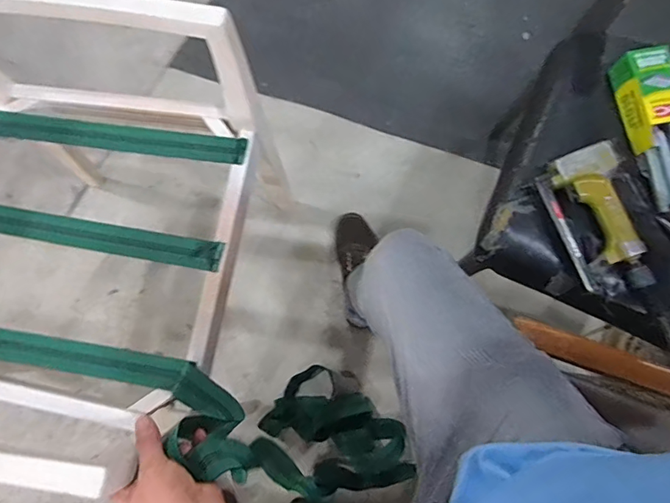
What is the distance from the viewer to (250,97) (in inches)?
27.56

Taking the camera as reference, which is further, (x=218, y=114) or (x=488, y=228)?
(x=218, y=114)

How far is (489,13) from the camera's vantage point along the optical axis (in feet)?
4.257

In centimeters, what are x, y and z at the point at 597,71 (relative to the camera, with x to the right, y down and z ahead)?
(42.3, -29.1, 75.1)

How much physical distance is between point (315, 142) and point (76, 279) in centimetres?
68.8

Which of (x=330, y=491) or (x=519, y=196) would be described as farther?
(x=330, y=491)

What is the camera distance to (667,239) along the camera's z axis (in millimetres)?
669

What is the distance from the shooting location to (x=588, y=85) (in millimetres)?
756

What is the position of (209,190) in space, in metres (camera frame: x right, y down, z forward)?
(-0.321, -0.156, 1.201)

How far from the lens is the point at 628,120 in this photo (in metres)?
0.704

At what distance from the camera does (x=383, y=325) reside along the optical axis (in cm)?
60.5

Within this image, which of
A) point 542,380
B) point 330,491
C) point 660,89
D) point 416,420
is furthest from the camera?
point 330,491

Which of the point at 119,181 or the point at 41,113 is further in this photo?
the point at 119,181

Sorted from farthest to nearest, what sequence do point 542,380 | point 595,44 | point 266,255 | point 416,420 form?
point 266,255 > point 595,44 > point 416,420 > point 542,380

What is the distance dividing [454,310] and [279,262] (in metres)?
0.626

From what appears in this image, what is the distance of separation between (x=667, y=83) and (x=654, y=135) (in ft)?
0.238

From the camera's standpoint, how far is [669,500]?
0.917 feet

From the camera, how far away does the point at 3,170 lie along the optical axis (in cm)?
123.3

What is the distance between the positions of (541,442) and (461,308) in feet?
0.550

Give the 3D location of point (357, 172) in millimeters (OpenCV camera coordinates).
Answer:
(57, -198, 1179)

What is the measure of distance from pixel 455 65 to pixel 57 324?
1.220 m

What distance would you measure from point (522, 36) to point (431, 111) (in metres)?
0.323

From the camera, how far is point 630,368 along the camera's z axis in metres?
0.575
